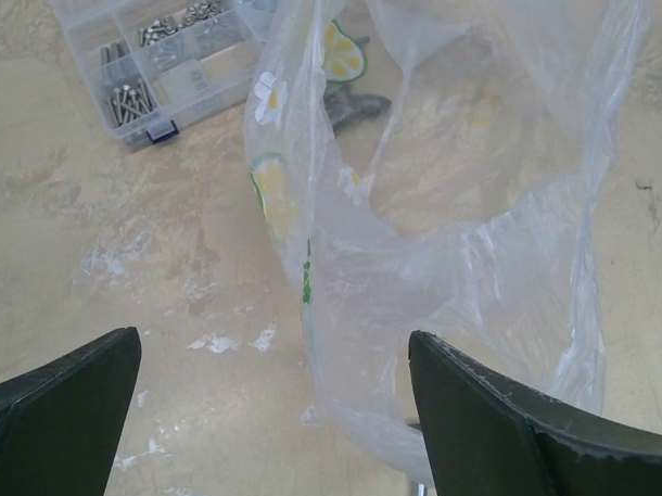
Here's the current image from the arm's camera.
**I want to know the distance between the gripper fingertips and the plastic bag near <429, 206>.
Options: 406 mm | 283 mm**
283 mm

